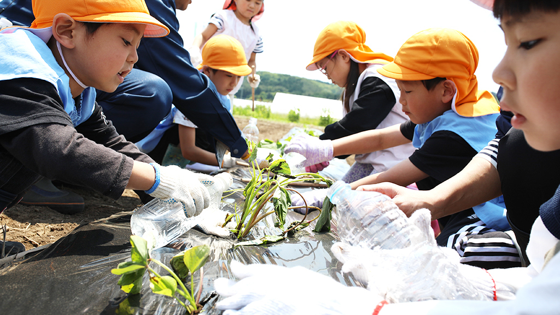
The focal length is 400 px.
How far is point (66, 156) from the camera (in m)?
0.61
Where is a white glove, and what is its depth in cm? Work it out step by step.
Location: (181, 188)
Edges: (150, 164), (209, 203)
Size in pixels = √((209 − 150)² + (203 − 164)²) = 71 px
Physical size ≈ 12.5 cm
Distance from the camera = focal length × physical size / size in pixels = 400 × 12.5 / 71 = 70.4 cm
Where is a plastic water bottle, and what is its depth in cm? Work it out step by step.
Location: (173, 215)
Edges: (134, 234), (232, 181)
Size in pixels = √((232 − 134)² + (234 − 181)²) = 111 px
Physical size ≈ 21.7 cm
Distance from the camera = focal length × physical size / size in pixels = 400 × 21.7 / 111 = 78.2 cm
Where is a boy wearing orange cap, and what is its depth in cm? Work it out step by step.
Location: (436, 128)
Edges: (420, 31), (459, 252)
Size in pixels = √((459 − 420)² + (252 − 31)²) = 224 px
Physical size ≈ 52.1 cm
Distance from the camera = focal length × physical size / size in pixels = 400 × 52.1 / 224 = 93.0 cm
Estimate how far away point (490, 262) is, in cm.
70.6
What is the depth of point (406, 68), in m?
0.96
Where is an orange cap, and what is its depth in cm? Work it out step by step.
Location: (443, 64)
Edges: (404, 43), (498, 105)
Size in pixels = √((498 − 404)² + (105 − 43)²) = 113 px
Physical size ≈ 26.2 cm
Distance from the camera = focal length × physical size / size in pixels = 400 × 26.2 / 113 = 92.7 cm
